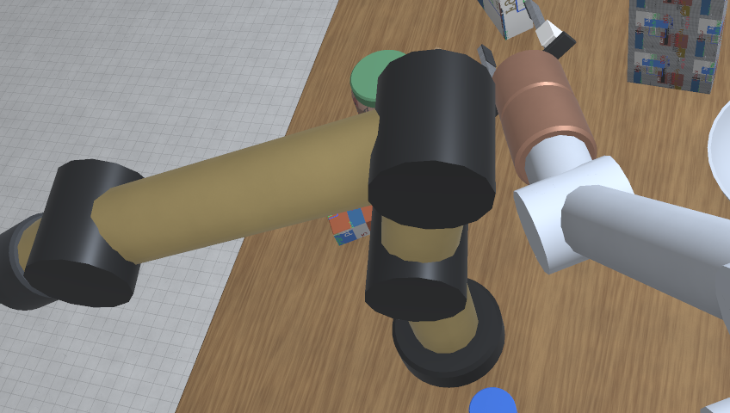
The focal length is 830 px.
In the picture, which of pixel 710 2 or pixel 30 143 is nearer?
pixel 710 2

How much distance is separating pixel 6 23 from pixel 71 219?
2.27 m

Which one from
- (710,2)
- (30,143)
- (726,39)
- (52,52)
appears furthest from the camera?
(52,52)

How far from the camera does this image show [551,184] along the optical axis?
0.67 meters

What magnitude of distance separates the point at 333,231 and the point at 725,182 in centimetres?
40.0

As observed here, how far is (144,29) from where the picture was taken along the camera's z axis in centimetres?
244.2

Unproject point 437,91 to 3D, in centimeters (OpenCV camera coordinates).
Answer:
(4.6, -7.2, 52.6)

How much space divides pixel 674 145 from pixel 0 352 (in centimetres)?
164.1

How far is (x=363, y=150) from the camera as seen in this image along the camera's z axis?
542mm

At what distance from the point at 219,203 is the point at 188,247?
56 millimetres

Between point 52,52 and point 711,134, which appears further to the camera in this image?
point 52,52

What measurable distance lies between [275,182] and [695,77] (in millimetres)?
547

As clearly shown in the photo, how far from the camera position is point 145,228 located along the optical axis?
0.61 m

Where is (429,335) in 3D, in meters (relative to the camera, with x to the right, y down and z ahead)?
(0.058, 0.117, 0.756)

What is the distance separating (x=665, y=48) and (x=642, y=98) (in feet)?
0.23

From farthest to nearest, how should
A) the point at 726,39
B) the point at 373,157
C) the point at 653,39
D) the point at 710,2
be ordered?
the point at 726,39, the point at 653,39, the point at 710,2, the point at 373,157

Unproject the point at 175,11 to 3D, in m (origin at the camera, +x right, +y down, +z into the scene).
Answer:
(-0.559, -0.574, 2.452)

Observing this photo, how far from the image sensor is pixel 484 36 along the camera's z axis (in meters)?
1.04

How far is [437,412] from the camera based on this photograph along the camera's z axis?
0.80m

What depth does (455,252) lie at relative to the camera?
0.66m

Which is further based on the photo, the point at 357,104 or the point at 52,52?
the point at 52,52

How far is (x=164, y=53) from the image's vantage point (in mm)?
2365

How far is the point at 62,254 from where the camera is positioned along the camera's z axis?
0.60m
